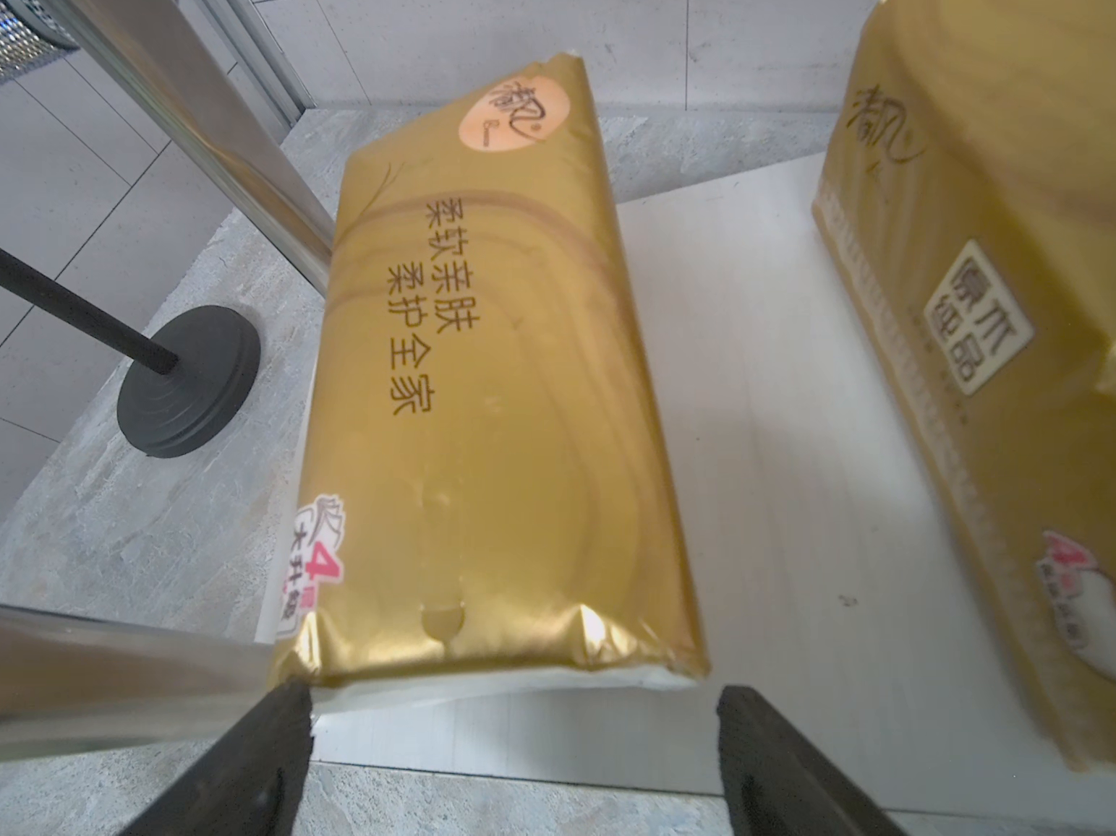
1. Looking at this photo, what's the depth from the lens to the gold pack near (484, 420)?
9.9 cm
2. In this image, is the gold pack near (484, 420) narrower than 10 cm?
yes
